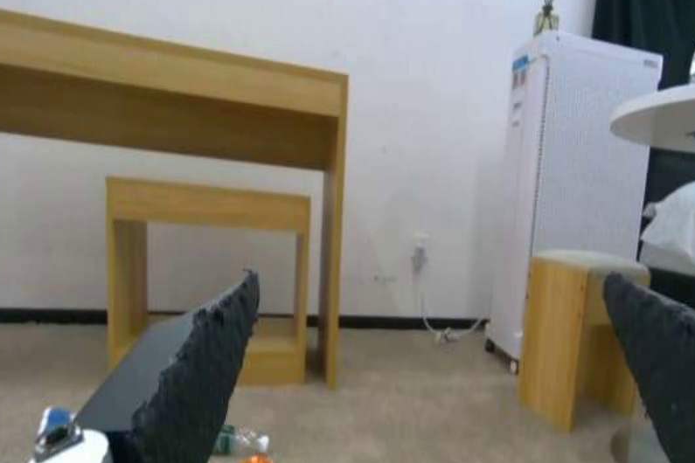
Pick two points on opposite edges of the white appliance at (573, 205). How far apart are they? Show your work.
Real span ≈ 58.7 cm
Edges: (500, 196), (640, 215)
Apparent span = √((640 − 500)² + (215 − 196)²) = 141 px
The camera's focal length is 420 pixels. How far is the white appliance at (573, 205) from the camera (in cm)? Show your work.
Depth = focal length × real span / apparent span = 420 × 58.7 / 141 = 174.9 cm
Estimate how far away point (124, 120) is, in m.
1.457
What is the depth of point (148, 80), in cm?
120.2
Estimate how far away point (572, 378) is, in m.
1.324
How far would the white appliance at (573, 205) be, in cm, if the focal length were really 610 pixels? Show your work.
Depth = focal length × real span / apparent span = 610 × 58.7 / 141 = 254.0 cm
